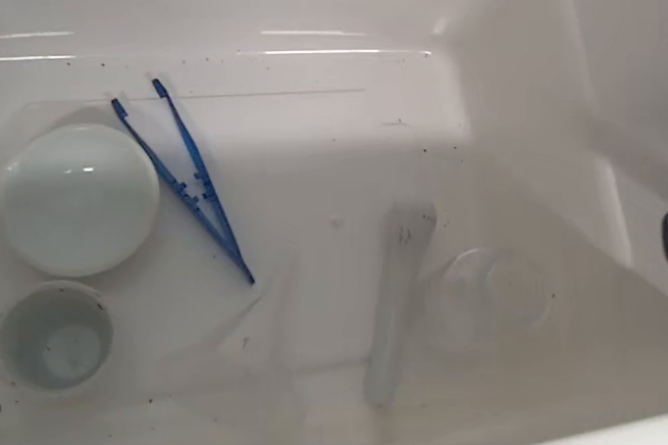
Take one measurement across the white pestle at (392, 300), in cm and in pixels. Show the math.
Physical span: about 9.7 cm
Opposite edges: (370, 403), (414, 204)
Apparent span = sqrt((414 - 370)^2 + (403 - 204)^2) = 204 px
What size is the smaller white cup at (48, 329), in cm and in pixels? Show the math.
Physical span: about 4.5 cm
Opposite edges: (24, 296), (88, 381)
Apparent span = sqrt((88 - 24)^2 + (381 - 296)^2) = 106 px
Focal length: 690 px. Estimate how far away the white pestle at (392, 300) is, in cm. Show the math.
Depth = focal length * physical span / apparent span = 690 * 9.7 / 204 = 32.8 cm
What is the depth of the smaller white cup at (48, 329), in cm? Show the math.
Depth = focal length * physical span / apparent span = 690 * 4.5 / 106 = 29.3 cm
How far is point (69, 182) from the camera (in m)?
0.323
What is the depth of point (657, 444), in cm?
19.0
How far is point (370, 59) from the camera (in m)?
0.386
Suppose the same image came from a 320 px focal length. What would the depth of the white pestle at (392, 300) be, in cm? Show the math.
Depth = focal length * physical span / apparent span = 320 * 9.7 / 204 = 15.2 cm
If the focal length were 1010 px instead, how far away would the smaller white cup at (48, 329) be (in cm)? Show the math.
Depth = focal length * physical span / apparent span = 1010 * 4.5 / 106 = 42.9 cm
